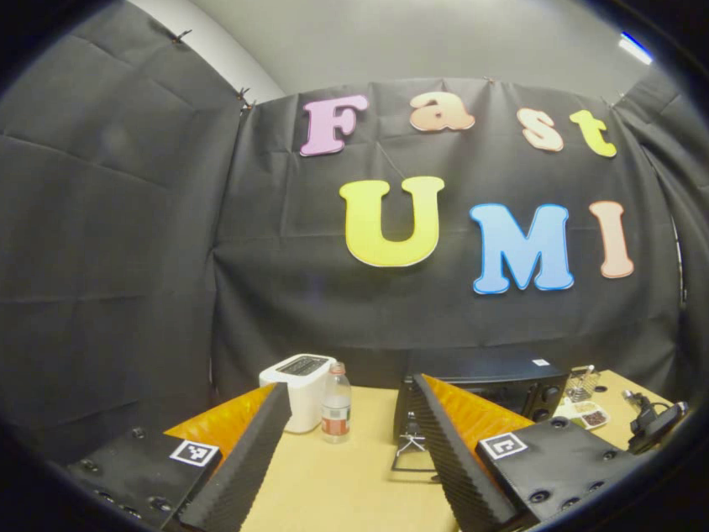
> The spot at pixel (261, 223): how much farther than the black electric oven at pixel (487, 384)? Reply in plain English.
Roughly 0.527 m.
> Determine whether the spot at pixel (349, 113) or the white toaster at pixel (303, 390) is closer to the camera. Reply in plain English.
The white toaster at pixel (303, 390) is nearer the lens.
> Can you tell how far the spot at pixel (248, 153) is from the camera? Reply in plain English.
Roughly 1.038 m from the viewpoint.
> Please identify which of the spot at pixel (265, 445) and the spot at pixel (165, 209) is nearest the camera. Reply in plain English.
It looks like the spot at pixel (265, 445) is nearer.
> Say the depth of the spot at pixel (417, 396). Reply in plain English.
I'd say 0.134 m.
> Report the depth value at the spot at pixel (450, 71). Reply in plain English.
Close to 1.861 m.
